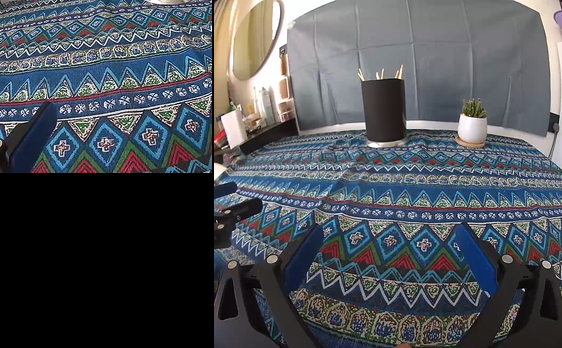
Prompt: For the surface at (106, 57) and the surface at (194, 119), whose distance to the camera is larger?
Response: surface at (106, 57)

Prompt: Looking at this photo, what's the depth of the blue geometric-patterned woven tablecloth at (135, 57) (inches)? No need to be exact.
Response: 9

Prompt: Of the surface at (39, 66) and the surface at (53, 27), which is a longer way from the camera?
Response: surface at (53, 27)

